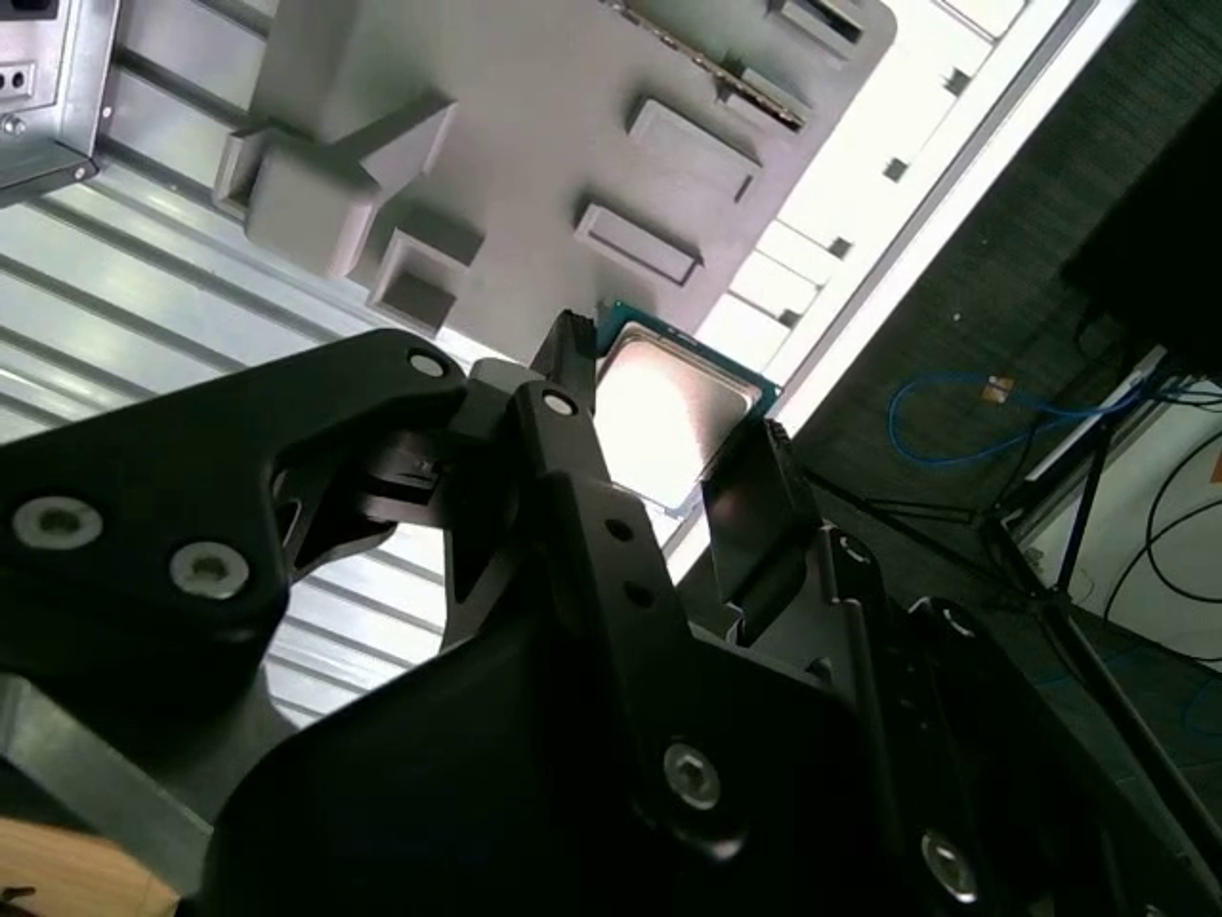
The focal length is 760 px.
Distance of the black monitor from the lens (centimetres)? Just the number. 116.3
